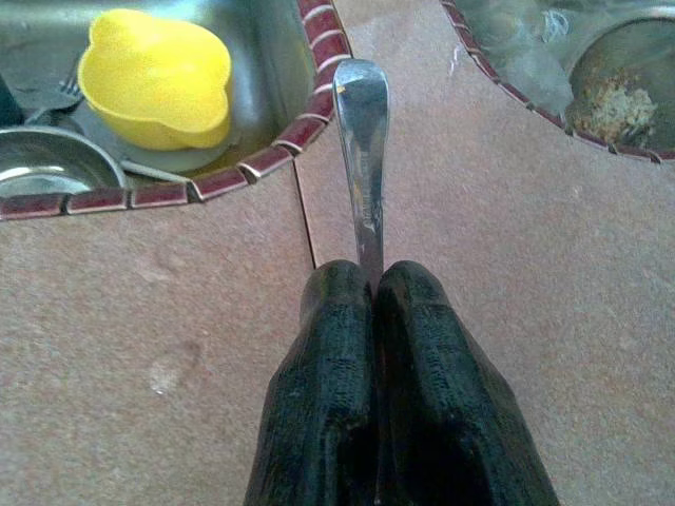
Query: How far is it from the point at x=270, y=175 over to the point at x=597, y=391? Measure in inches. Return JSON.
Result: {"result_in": 5.4}
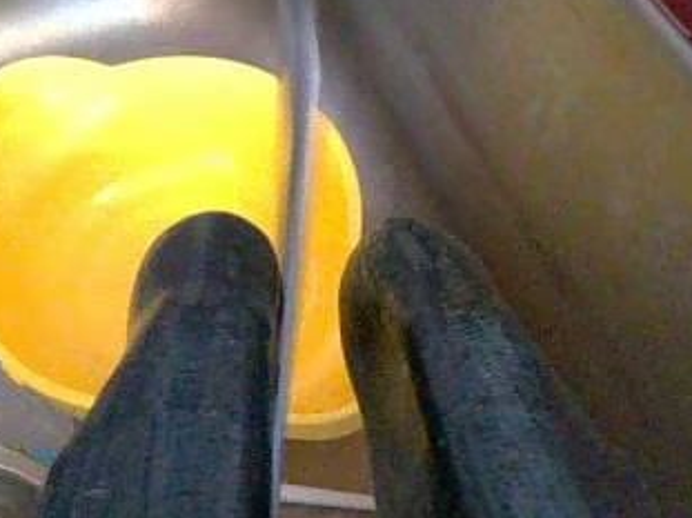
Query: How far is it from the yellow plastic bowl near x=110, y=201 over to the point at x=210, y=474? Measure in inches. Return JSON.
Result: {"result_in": 7.8}
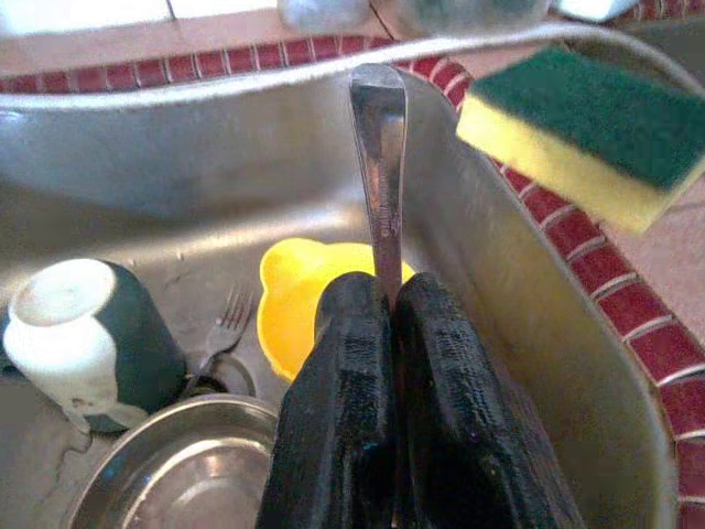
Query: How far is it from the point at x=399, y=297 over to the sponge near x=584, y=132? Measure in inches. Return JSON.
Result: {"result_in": 5.4}
